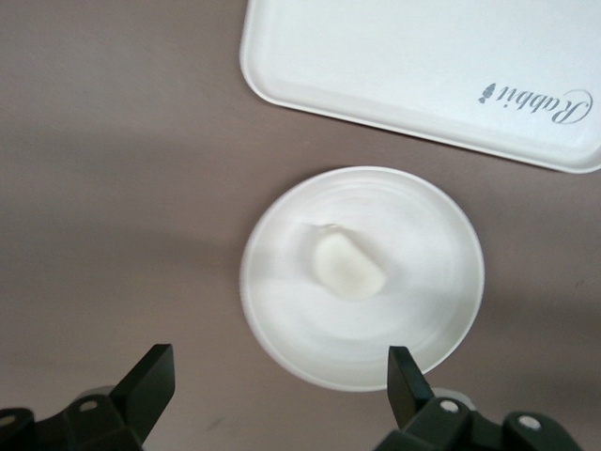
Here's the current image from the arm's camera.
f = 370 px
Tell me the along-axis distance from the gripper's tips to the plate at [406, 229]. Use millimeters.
153 mm
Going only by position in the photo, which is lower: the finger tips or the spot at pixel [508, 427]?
the spot at pixel [508, 427]
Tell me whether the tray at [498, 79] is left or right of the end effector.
right
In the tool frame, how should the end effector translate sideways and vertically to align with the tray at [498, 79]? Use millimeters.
right: 162 mm, then up: 168 mm
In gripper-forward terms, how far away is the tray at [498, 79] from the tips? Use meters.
0.132 m
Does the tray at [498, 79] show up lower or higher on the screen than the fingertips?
higher
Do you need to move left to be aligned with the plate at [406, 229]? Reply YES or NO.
NO
